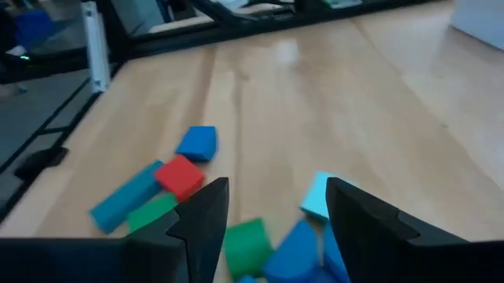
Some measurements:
When the green block @ (246, 235) and the small blue block @ (197, 141) are compared, the object closer to the robot's fingertips is the green block.
Relative to the red block @ (181, 174), the gripper is on the right.
Horizontal centring requires the teal bar @ (124, 199) to move toward the right.
